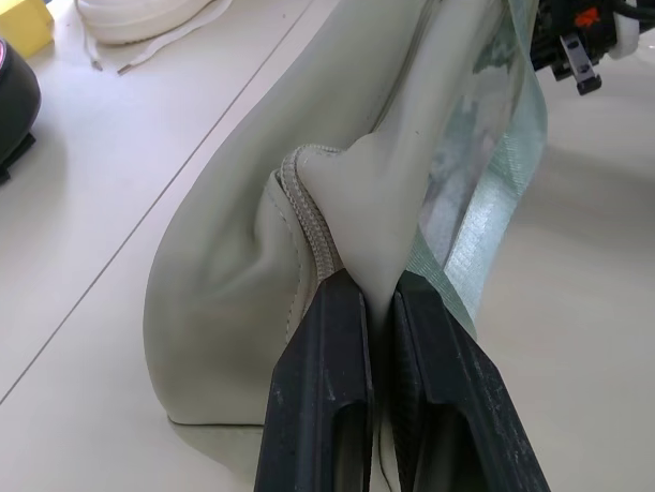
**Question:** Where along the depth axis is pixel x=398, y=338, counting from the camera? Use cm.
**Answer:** approx. 7.0 cm

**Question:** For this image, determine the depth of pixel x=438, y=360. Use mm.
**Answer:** approx. 64 mm

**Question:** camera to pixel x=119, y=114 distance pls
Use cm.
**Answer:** approx. 39.9 cm

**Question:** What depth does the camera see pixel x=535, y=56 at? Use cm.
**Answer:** approx. 24.3 cm

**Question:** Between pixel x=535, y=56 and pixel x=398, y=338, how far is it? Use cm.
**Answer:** approx. 24.0 cm

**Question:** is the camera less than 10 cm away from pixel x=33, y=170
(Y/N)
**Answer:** N

